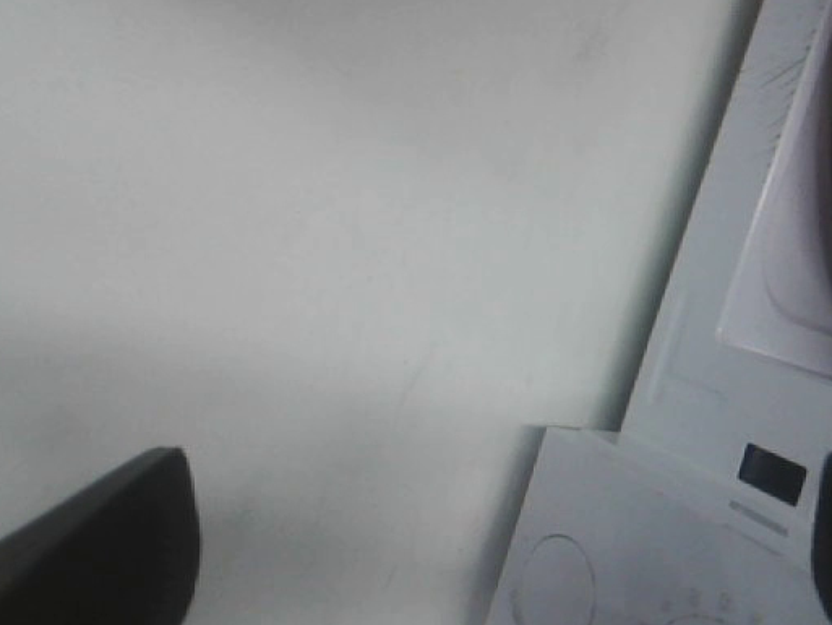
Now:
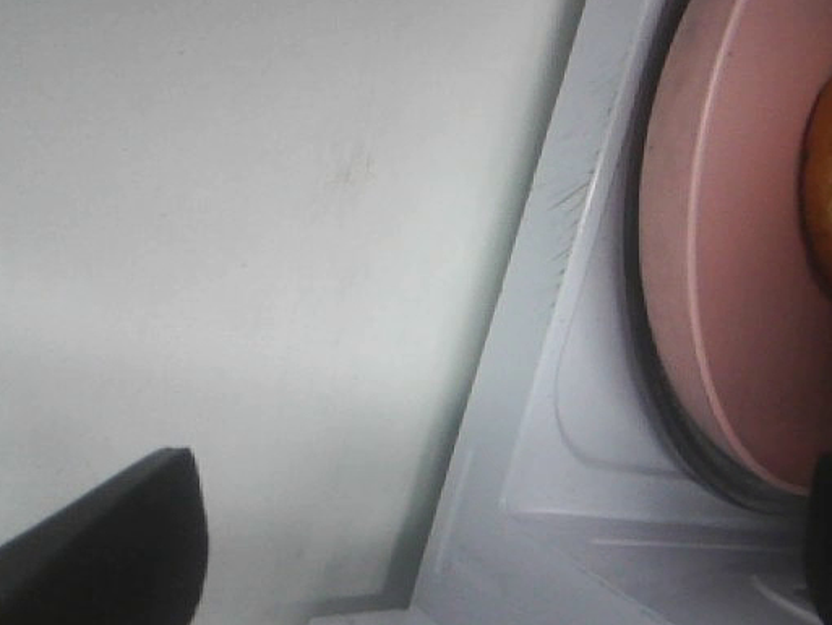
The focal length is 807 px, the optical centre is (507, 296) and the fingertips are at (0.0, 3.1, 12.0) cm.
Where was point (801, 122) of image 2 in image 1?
out of view
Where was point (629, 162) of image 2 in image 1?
out of view
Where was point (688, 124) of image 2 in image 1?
out of view
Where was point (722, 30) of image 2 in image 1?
out of view
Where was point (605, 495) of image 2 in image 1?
[799, 345]
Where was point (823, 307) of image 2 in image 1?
out of view
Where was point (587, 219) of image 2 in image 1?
[802, 91]
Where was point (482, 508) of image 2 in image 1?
[696, 341]
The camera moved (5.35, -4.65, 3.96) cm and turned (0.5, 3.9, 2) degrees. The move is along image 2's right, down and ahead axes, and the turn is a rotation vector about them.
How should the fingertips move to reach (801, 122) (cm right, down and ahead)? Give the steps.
Same point in image 1: out of view, so can't triangulate
Depth ≈ 28.1 cm
Right of the camera = (x - centre x) × depth / focal length = (801 - 507) × 28.1 / 807 = 10.2 cm
Down from the camera = (y - centre y) × depth / focal length = (122 - 296) × 28.1 / 807 = -6.1 cm
From the fingertips = (right, down, depth) - fingertips = (10.2, -6.1, 28.1) - (0.0, 3.1, 12.0) = (10.2, -9.2, 16.1) cm
If I closed now, would that point be between the fingertips? no
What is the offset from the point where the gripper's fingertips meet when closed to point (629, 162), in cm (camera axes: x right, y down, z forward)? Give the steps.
Same point in image 1: out of view, so can't triangulate
Depth ≈ 24.4 cm
Right of the camera = (x - centre x) × depth / focal length = (629 - 507) × 24.4 / 807 = 3.7 cm
Down from the camera = (y - centre y) × depth / focal length = (162 - 296) × 24.4 / 807 = -4.1 cm
From the fingertips = (right, down, depth) - fingertips = (3.7, -4.1, 24.4) - (0.0, 3.1, 12.0) = (3.7, -7.2, 12.4) cm
If I closed now, would that point be between the fingertips? no
